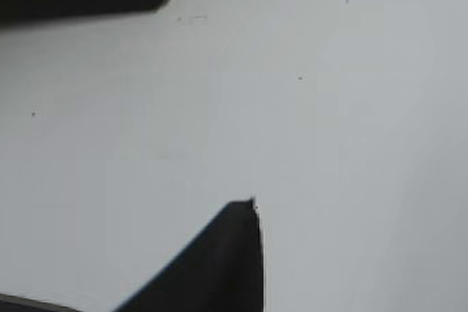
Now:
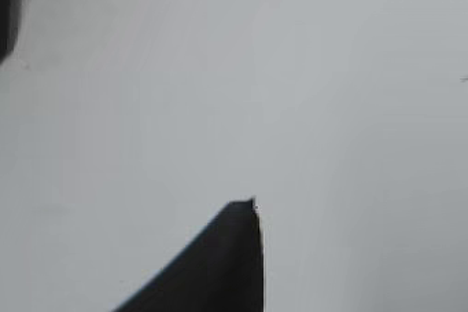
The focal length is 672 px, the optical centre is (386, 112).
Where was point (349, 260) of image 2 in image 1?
[442, 273]
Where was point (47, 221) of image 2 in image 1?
[168, 167]
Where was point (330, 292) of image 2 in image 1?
[417, 299]
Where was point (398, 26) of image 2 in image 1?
out of view
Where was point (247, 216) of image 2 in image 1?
on the gripper
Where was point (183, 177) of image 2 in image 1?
[298, 154]
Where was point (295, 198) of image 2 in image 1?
[401, 199]
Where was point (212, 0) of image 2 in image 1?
out of view
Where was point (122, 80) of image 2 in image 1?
[260, 49]
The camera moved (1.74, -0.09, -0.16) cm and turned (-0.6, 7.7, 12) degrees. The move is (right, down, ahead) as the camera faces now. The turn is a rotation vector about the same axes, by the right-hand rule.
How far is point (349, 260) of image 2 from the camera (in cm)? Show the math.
In image 1: (442, 273)
Lens distortion: small
Corrected for the turn = (442, 273) rotated by (0.6, -7.7, -12) degrees = (383, 259)
Disparity in x = 383 − 349 = 34 px
Pixels from centre = 383 − 386 = -3 px
Depth = (focal length × move right − pixels from centre × move ahead) / disparity = (672 × 1.74 − (-3) × (-0.16)) / 34 = (1169.28 − 0.48) / 34 = 1168.8 / 34 = 34.4 cm
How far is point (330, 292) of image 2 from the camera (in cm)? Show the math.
In image 1: (417, 299)
Lens distortion: small
Corrected for the turn = (417, 299) rotated by (0.6, -7.7, -12) degrees = (365, 290)
Disparity in x = 365 − 330 = 35 px
Pixels from centre = 365 − 386 = -21 px
Depth = (focal length × move right − pixels from centre × move ahead) / disparity = (672 × 1.74 − (-21) × (-0.16)) / 35 = (1169.28 − 3.36) / 35 = 1165.92 / 35 = 33.3 cm
